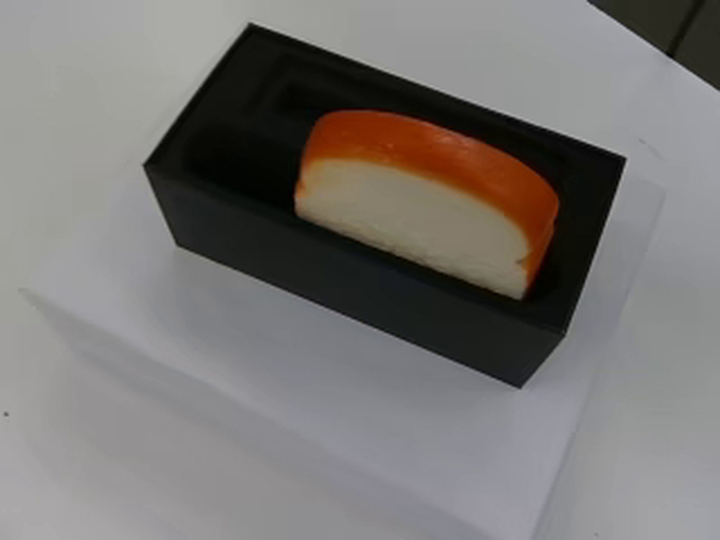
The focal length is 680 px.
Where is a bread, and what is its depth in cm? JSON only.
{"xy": [435, 205], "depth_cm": 24.6}
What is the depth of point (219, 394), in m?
0.331
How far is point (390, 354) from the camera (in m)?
0.337
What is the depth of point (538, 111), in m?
0.539
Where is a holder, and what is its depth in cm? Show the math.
Position in the image: (372, 289)
Endpoints: (172, 128), (583, 276)
Apparent span = √((583 - 172)² + (276 - 128)²) = 437 px
Physical span ≈ 18.9 cm
Distance from the camera = focal length · physical span / apparent span = 680 · 18.9 / 437 = 29.4 cm
